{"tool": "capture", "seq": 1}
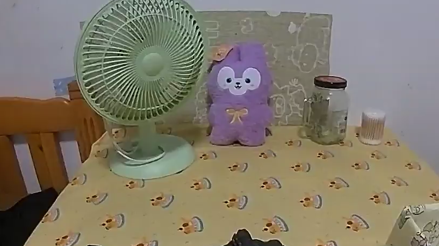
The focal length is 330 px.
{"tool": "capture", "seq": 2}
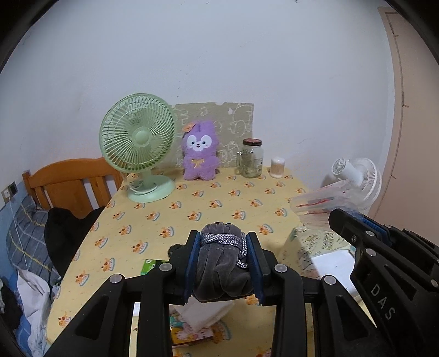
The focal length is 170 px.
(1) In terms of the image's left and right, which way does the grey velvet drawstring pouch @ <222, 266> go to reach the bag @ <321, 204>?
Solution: right
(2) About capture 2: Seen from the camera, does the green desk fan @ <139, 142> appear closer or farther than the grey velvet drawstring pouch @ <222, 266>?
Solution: farther
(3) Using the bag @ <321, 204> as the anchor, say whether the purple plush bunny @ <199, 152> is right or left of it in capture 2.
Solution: left
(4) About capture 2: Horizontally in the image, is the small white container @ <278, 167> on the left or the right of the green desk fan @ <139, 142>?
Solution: right
